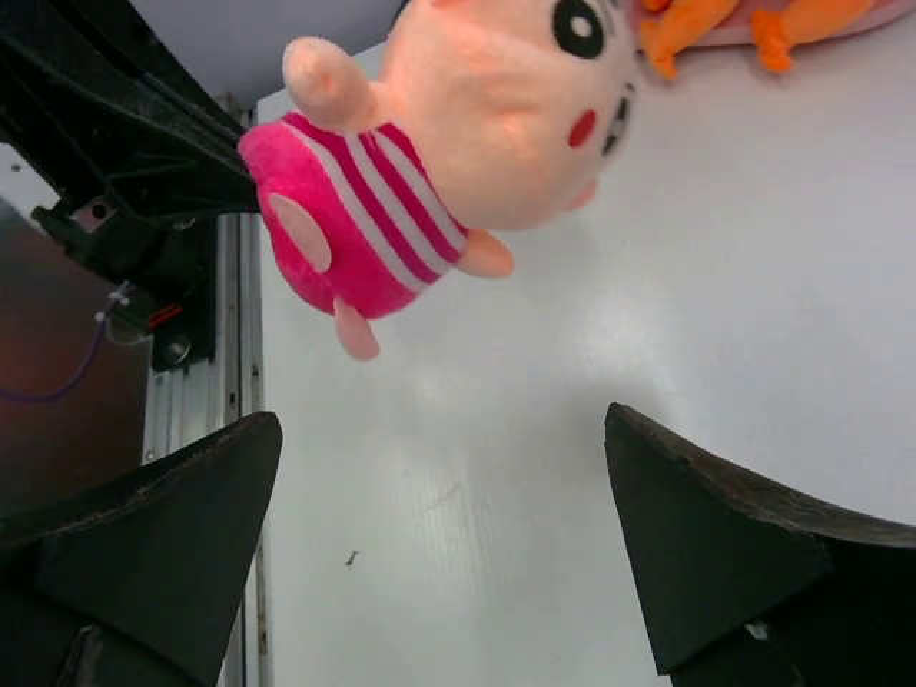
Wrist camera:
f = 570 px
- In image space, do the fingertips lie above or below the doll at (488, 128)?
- Below.
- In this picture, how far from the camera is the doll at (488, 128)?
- About 17.8 centimeters.
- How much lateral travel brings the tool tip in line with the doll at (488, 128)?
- 1.4 centimeters right.
